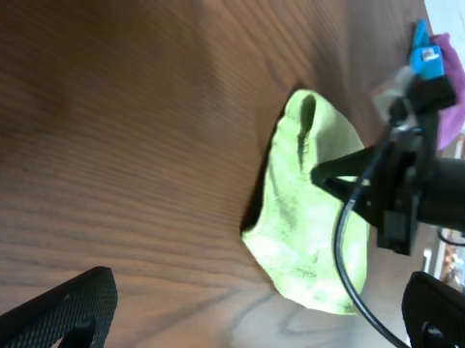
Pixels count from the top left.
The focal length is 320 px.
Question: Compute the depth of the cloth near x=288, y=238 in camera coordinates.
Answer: 31.0 cm

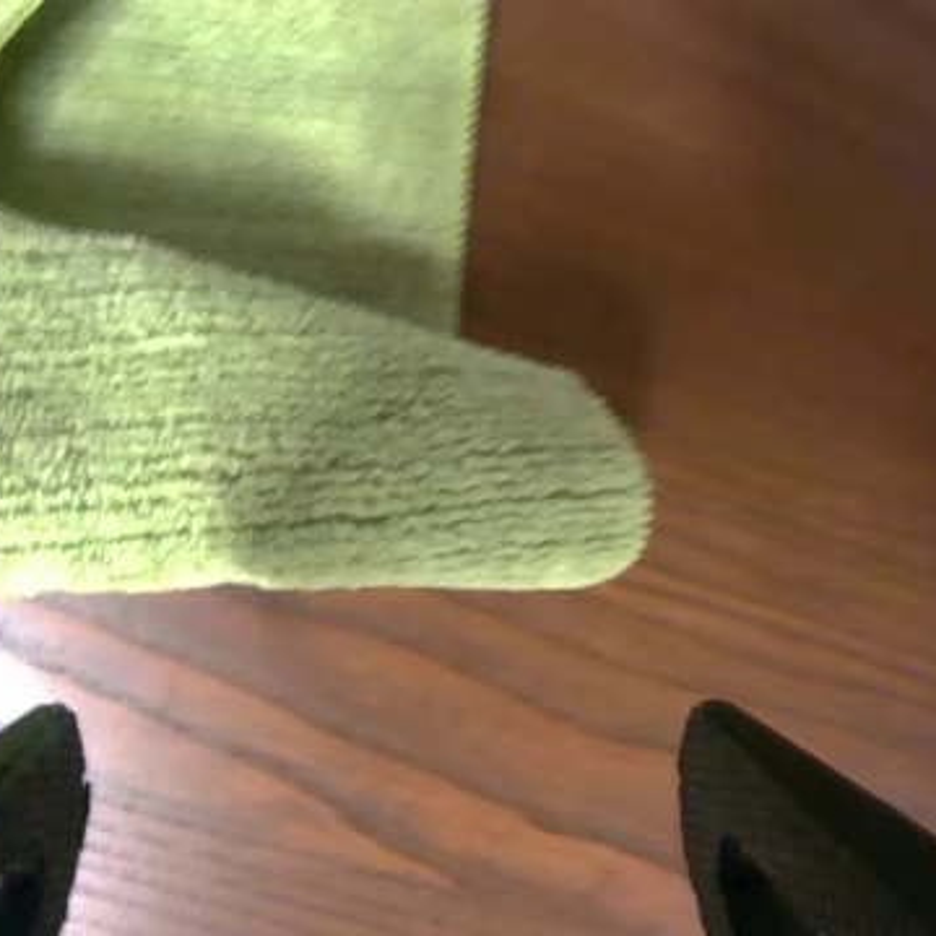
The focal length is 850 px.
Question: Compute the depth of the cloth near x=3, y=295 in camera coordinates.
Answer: 13.9 cm

